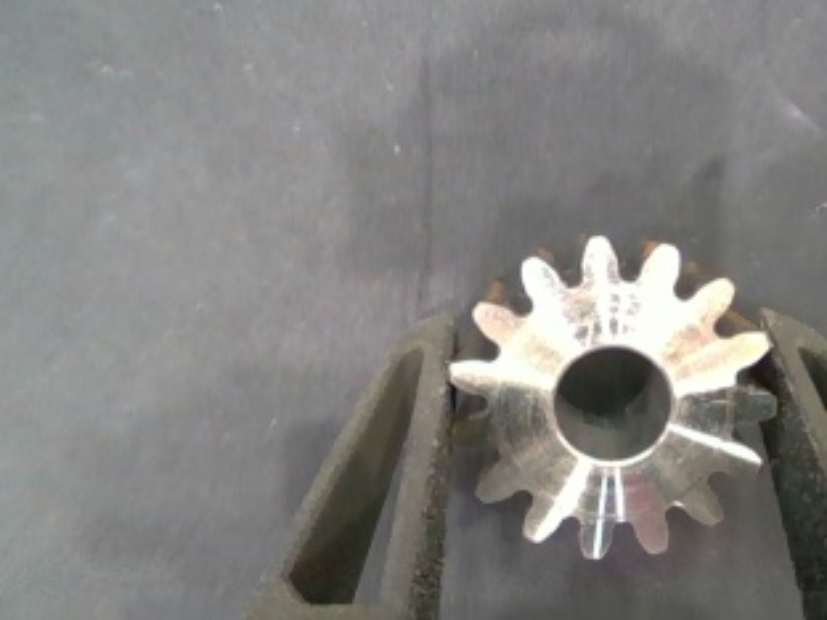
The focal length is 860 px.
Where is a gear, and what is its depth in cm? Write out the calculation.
Location: (597, 459)
Opposite edges: (598, 236), (624, 521)
Size in pixels = sqrt((624 - 598)**2 + (521 - 236)**2) = 286 px
Physical size ~ 3.7 cm
Distance = focal length * physical size / size in pixels = 860 * 3.7 / 286 = 11.1 cm
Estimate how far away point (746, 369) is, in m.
0.112
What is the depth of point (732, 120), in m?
0.133
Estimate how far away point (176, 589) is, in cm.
16.0
